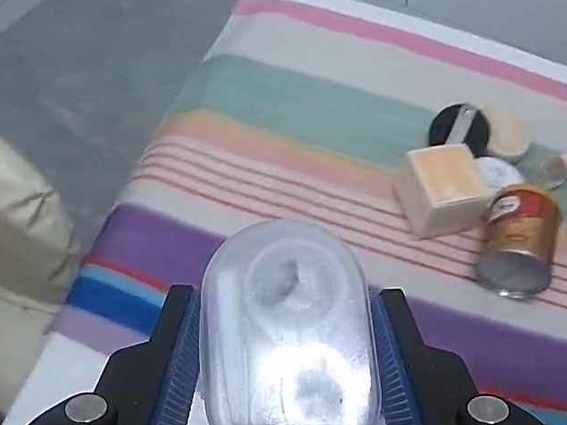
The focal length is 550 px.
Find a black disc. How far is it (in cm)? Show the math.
Pixel: (462, 126)
Edges: (432, 120), (491, 135)
Size in pixels = √((491 − 432)² + (135 − 120)²) = 61 px
True size ≈ 5.2 cm
Distance from the camera = focal length × true size / size in pixels = 550 × 5.2 / 61 = 46.9 cm
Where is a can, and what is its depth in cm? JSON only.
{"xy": [517, 246], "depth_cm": 33.3}
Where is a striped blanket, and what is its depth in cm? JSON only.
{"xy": [286, 133], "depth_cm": 45.5}
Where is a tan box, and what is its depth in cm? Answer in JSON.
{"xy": [444, 189], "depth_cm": 37.0}
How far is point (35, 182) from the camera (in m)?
0.343
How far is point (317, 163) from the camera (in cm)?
43.6
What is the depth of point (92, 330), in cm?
32.8
